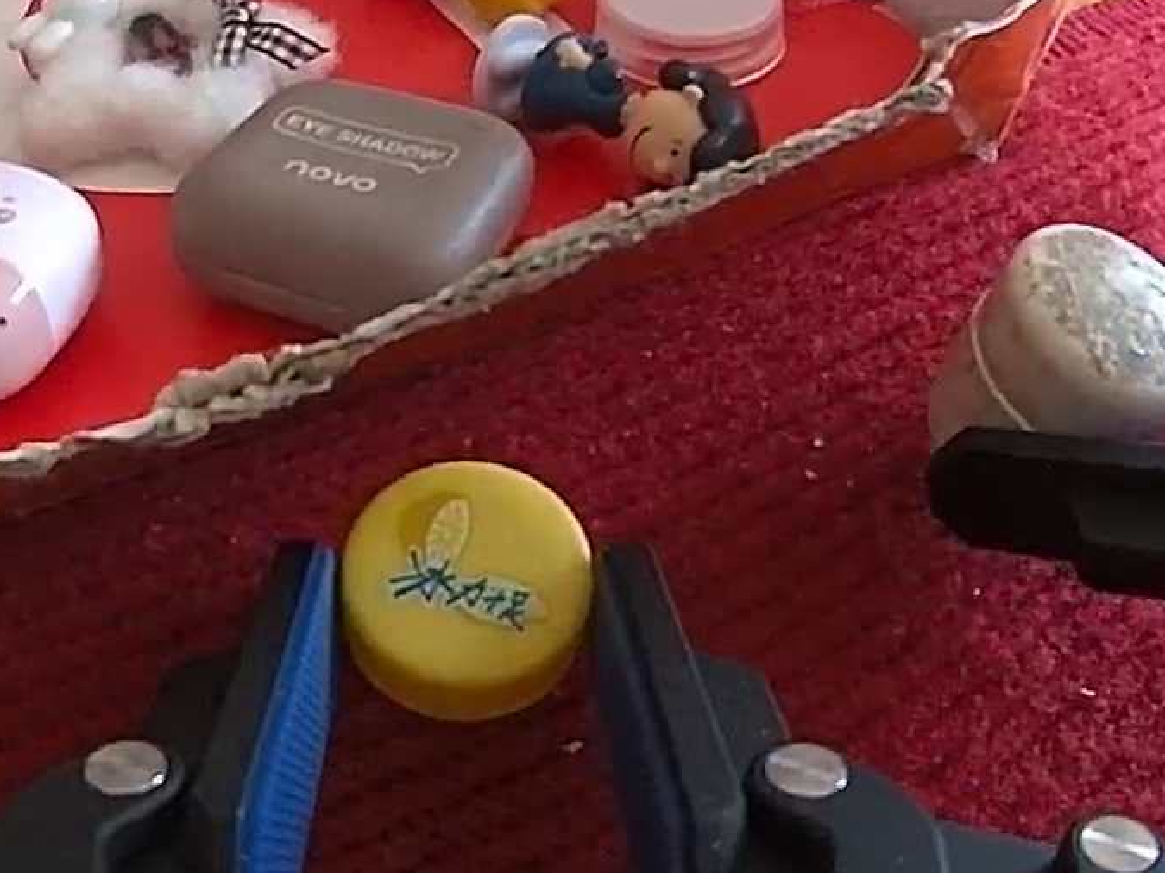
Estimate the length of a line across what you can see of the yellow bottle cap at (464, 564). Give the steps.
True size ≈ 3.1 cm
Endpoints: (454, 460), (481, 721)
Apparent size = √((481 − 454)² + (721 − 460)²) = 262 px
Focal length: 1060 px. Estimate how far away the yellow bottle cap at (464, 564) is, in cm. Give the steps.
Depth = focal length × true size / apparent size = 1060 × 3.1 / 262 = 12.5 cm
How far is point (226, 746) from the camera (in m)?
0.083
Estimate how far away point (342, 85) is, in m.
0.175
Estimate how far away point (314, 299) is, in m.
0.147
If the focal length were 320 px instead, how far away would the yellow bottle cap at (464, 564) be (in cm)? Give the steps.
Depth = focal length × true size / apparent size = 320 × 3.1 / 262 = 3.8 cm
